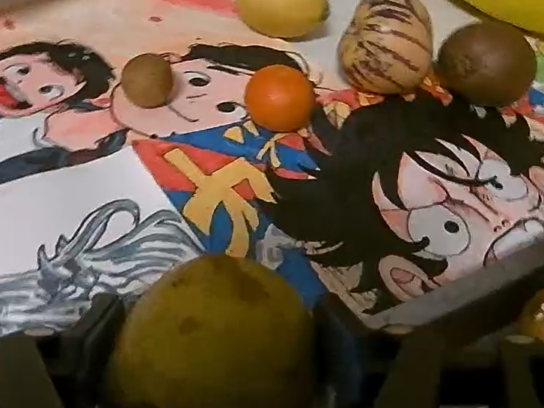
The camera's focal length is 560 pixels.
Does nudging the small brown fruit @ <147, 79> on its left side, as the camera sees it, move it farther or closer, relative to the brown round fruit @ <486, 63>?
closer
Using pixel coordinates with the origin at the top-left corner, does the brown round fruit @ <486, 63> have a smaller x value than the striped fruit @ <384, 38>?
no
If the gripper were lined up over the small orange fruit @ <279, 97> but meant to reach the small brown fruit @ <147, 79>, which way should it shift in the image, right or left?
left
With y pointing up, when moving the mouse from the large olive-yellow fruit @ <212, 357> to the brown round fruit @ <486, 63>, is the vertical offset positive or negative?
positive
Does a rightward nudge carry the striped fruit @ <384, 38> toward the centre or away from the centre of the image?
away from the centre
